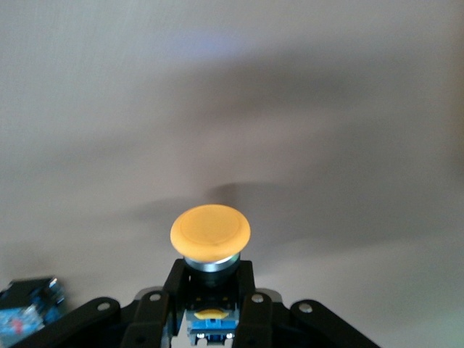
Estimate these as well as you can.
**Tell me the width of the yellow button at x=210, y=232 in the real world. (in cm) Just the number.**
3.8

